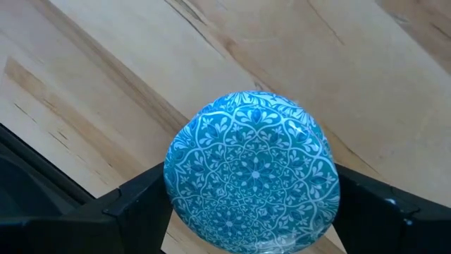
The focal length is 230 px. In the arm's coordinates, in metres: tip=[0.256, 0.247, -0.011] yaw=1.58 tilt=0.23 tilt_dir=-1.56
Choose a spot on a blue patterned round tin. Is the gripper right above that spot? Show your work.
Blue patterned round tin: pixel (251, 176)
Going straight down, the gripper lands at: (251, 165)
Error right in the picture: about 0.003 m
Error up in the picture: about 0.014 m (measured parallel to the ground, though from here the point appears below the landing spot)
Picture right, in the arm's axes = (cos(yaw), sin(yaw)) = (cos(1.58), sin(1.58)) = (-0.009, 1.000)
Picture up, in the arm's axes = (-sin(yaw), cos(yaw)) = (-1.000, -0.009)
Move = error right * picture right + error up * picture up = 0.003 * (-0.009, 1.000) + 0.014 * (-1.000, -0.009) = (-0.014, 0.003) m
Goal = tip + move = (0.256, 0.247) + (-0.014, 0.003) = (0.242, 0.250) m
Distance to move = sqrt((-0.014)^2 + 0.003^2) = 0.014 m
Lined up (within 0.02 m)? 0.014 < 0.02, so yes
